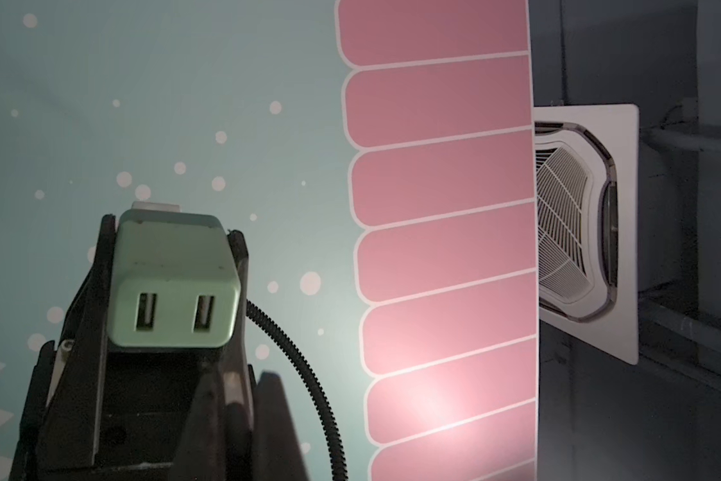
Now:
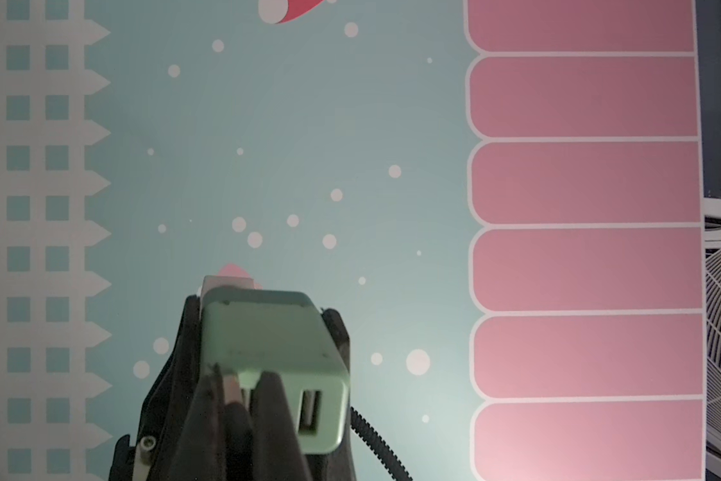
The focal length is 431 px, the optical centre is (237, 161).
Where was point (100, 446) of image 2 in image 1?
[2, 426]
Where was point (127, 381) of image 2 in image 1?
[23, 356]
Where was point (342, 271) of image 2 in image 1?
[233, 210]
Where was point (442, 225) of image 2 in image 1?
[321, 154]
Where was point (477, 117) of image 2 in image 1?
[347, 47]
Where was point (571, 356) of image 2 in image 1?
[436, 254]
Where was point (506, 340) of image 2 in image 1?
[383, 250]
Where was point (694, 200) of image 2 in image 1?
[526, 105]
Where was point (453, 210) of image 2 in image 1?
[330, 139]
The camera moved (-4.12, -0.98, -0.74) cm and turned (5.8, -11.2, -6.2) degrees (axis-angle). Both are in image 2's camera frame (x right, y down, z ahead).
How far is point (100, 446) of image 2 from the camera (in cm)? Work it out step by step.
In image 1: (2, 426)
Lens distortion: small, but non-square pixels can throw off triangulation
Depth by eye: about 54.6 cm
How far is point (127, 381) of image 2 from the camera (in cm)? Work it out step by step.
In image 1: (23, 356)
Lens distortion: small, but non-square pixels can throw off triangulation
Depth by eye: about 54.7 cm
